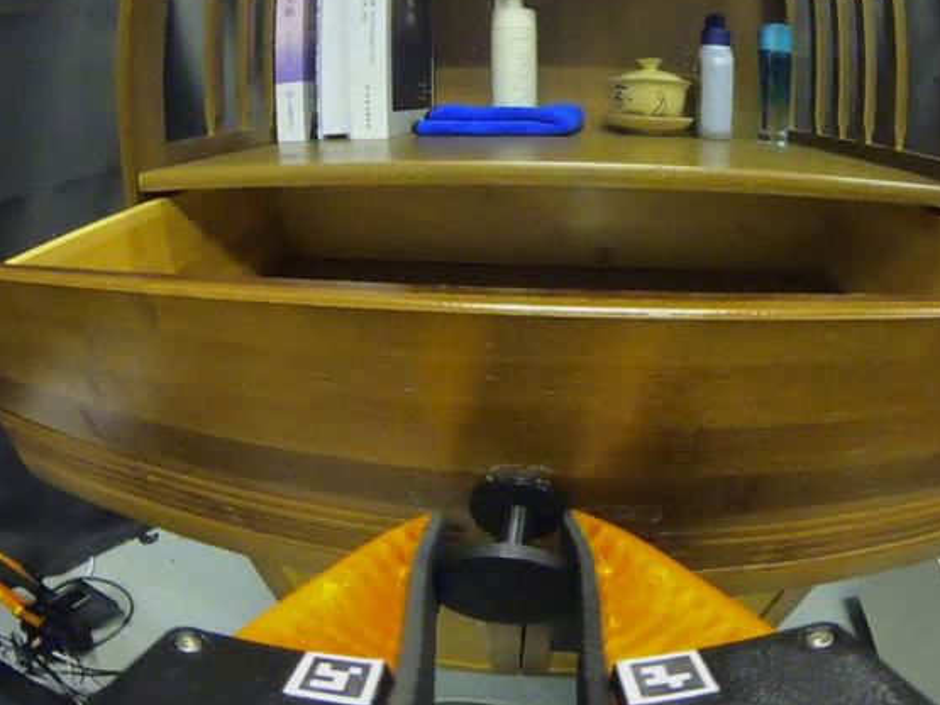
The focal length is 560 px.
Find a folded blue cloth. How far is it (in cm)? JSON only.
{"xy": [498, 121], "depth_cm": 46.2}
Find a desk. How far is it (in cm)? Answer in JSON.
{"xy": [556, 165], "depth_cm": 27.8}
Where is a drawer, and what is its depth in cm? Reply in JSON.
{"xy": [556, 395], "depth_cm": 12.7}
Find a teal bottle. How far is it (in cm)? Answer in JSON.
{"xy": [776, 77], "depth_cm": 47.4}
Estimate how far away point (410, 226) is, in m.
0.47
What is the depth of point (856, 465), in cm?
12.8
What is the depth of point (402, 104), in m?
0.48
